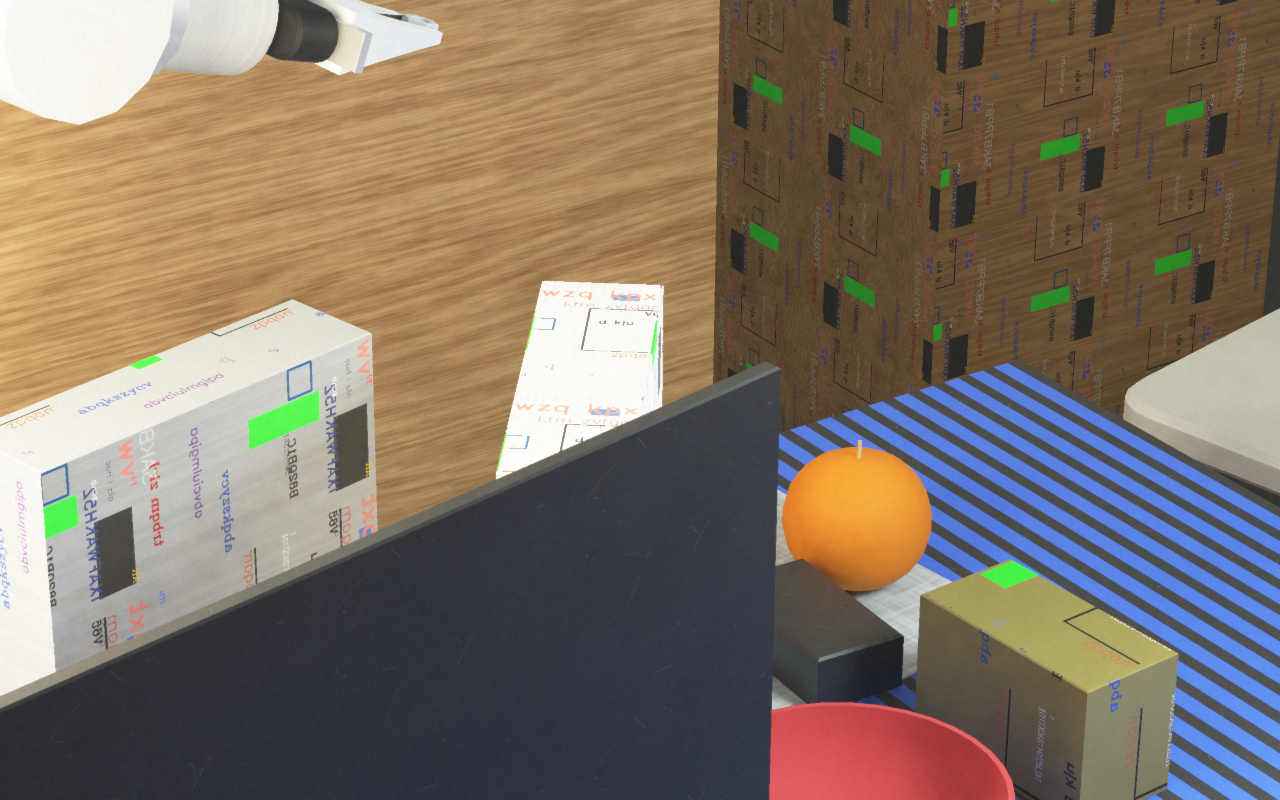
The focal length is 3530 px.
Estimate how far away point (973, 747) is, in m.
1.704
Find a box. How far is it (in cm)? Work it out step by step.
Location: (1048, 685)
Edges: (919, 623), (1168, 762)
Size in the image = sqrt((1168 - 919)^2 + (762 - 623)^2) = 285 px
Physical size ≈ 14.2 cm
Distance from the camera = focal length * physical size / size in the image = 3530 * 14.2 / 285 = 175.9 cm
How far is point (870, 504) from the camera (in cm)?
190.7
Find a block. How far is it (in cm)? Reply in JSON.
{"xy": [830, 640], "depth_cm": 183.7}
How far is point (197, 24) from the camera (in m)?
1.575
